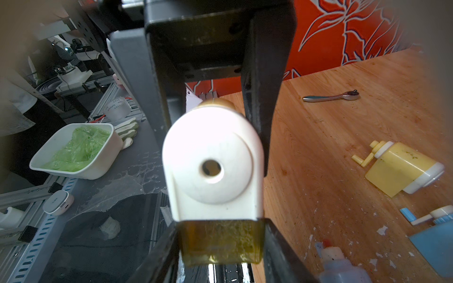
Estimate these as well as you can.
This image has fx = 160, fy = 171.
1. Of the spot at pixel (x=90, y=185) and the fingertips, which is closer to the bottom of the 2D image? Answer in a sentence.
The fingertips are closer to the bottom edge than the spot at pixel (x=90, y=185).
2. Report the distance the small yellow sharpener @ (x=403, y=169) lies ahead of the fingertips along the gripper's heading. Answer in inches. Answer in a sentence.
The axial distance from the jaws to the small yellow sharpener @ (x=403, y=169) is 5.9 in.
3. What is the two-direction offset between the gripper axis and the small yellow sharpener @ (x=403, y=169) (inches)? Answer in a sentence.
Aligning the claw with the small yellow sharpener @ (x=403, y=169) in the end effector's frame takes 11.7 in right and 2.8 in down.
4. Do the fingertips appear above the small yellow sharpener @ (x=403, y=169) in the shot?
No.
